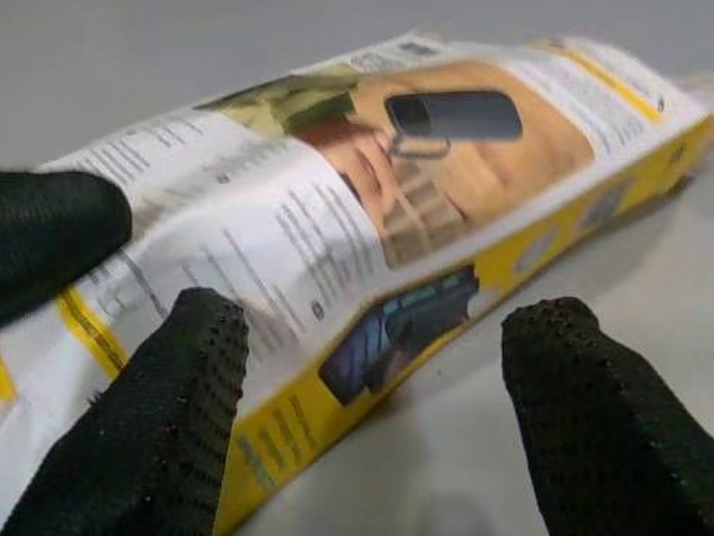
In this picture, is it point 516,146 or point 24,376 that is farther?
point 516,146

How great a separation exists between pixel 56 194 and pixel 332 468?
0.08 meters

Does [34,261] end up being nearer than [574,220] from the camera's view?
Yes

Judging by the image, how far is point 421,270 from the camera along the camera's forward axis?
12.9cm

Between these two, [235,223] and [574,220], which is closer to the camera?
[235,223]

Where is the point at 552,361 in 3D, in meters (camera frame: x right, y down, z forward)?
(0.028, 0.014, 0.087)

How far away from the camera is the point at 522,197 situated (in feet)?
0.45

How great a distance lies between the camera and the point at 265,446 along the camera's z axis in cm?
12.4

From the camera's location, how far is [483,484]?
12.6cm

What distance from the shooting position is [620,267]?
0.534ft

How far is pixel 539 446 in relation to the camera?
9.0cm

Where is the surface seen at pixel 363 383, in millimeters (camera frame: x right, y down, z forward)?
(1, 27, 136)

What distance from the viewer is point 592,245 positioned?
170 mm

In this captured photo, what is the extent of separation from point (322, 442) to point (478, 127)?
0.269ft

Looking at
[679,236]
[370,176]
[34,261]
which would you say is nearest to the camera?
[34,261]

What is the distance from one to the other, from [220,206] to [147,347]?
0.140ft

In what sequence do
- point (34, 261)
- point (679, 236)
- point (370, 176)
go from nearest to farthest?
point (34, 261) → point (370, 176) → point (679, 236)

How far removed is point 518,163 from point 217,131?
0.07 m

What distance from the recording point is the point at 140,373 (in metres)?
0.07

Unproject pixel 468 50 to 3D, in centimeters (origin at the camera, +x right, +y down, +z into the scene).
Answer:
(3.1, -6.2, 16.9)

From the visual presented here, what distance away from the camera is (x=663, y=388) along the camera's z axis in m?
0.07

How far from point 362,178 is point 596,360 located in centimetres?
6.6

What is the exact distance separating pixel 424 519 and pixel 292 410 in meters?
0.04
